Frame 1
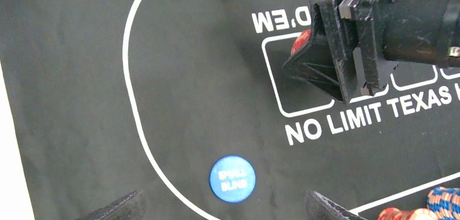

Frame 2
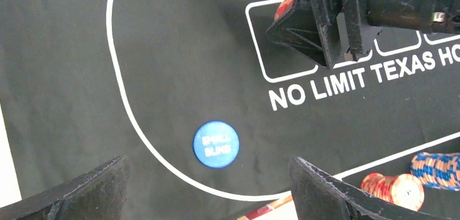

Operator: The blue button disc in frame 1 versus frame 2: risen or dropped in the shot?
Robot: dropped
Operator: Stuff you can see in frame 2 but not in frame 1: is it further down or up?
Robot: down
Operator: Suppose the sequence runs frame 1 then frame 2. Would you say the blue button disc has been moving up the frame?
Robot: yes
